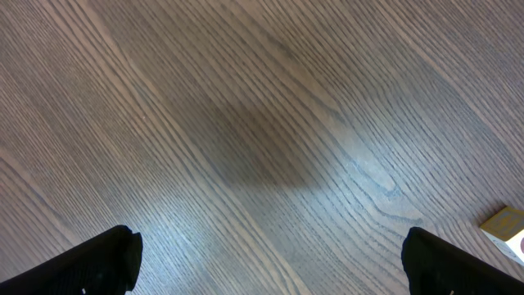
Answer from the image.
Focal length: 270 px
Would you say the wooden cube is left or right of the gripper?
Answer:
Right
Report the distance the wooden cube lies ahead of the fingertips along the gripper's heading. In cm, please.
Answer:
9.0 centimeters
